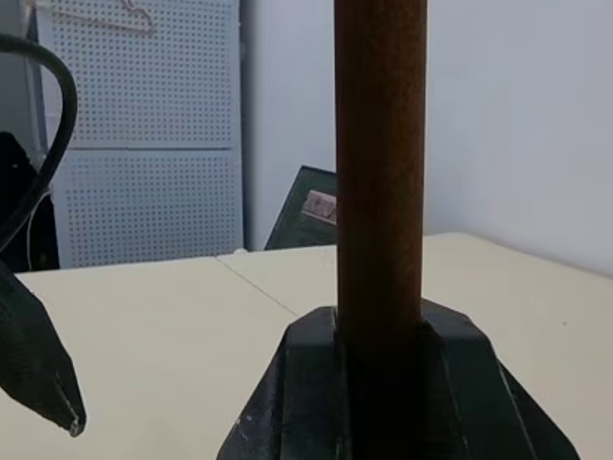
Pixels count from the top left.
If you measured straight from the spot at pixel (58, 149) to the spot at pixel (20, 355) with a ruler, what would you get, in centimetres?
About 13 cm
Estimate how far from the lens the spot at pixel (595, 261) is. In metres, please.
About 0.70 m
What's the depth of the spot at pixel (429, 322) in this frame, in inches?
About 3 in
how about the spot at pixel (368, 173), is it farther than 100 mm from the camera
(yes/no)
No
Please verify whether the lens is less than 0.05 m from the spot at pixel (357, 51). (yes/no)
No
